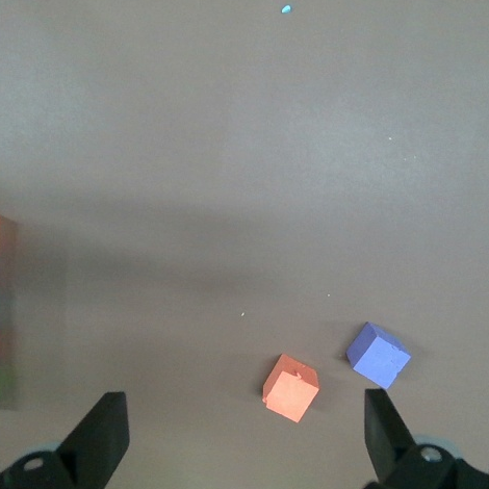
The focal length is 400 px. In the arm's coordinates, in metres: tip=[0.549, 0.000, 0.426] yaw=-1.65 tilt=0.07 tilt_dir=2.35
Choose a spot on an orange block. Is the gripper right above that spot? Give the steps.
Orange block: pixel (290, 387)
Spot straight below the gripper: (276, 240)
Gap right in the image ~ 0.020 m
Gap up in the image ~ -0.200 m
Image right, in the arm's axes = (cos(yaw), sin(yaw)) = (cos(-1.65), sin(-1.65)) = (-0.079, -0.997)
Image up, in the arm's axes = (-sin(yaw), cos(yaw)) = (0.997, -0.079)
Move = gap right * image right + gap up * image up = 0.020 * (-0.079, -0.997) + (-0.200) * (0.997, -0.079) = (-0.201, -0.004) m
Goal = tip + move = (0.549, 0.000) + (-0.201, -0.004) = (0.348, -0.004) m
Distance to move = sqrt((-0.201)**2 + (-0.004)**2) = 0.201 m
Lined up (within 0.02 m)? 0.201 >= 0.02, so no
